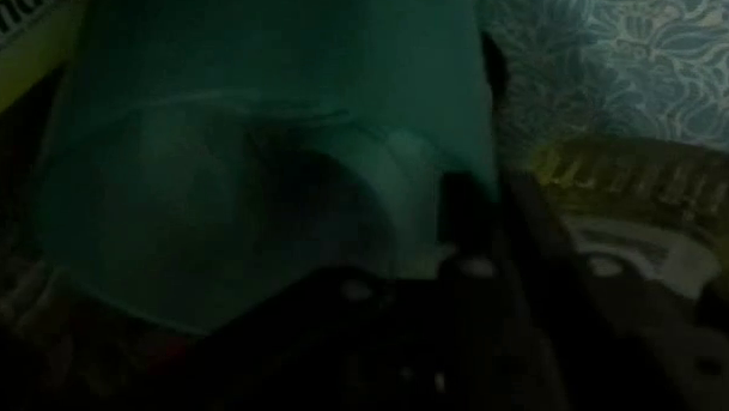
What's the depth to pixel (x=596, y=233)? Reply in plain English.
The estimated depth of pixel (x=596, y=233) from the camera is 27.4 centimeters.
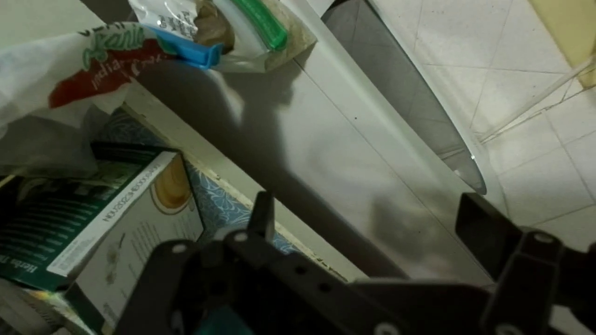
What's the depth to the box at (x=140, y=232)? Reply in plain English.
The estimated depth of the box at (x=140, y=232) from the camera is 20.1 centimeters.
